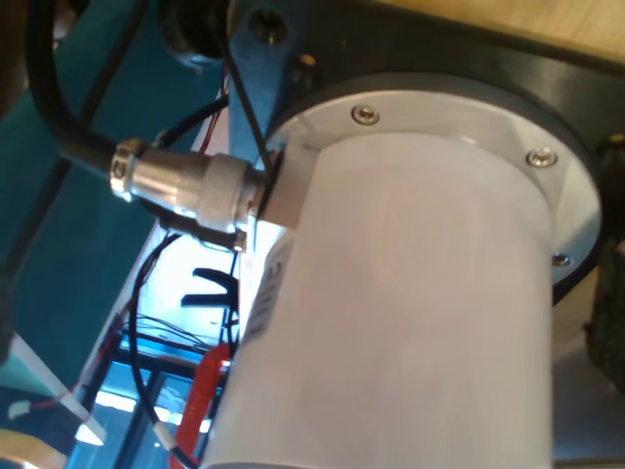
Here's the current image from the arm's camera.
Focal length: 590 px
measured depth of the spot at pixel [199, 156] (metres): 0.189
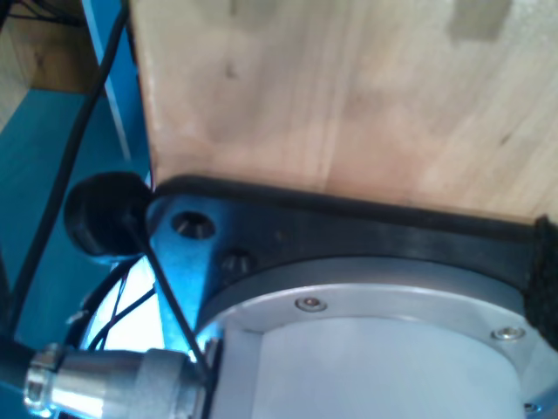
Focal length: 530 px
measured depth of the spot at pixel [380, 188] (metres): 0.120
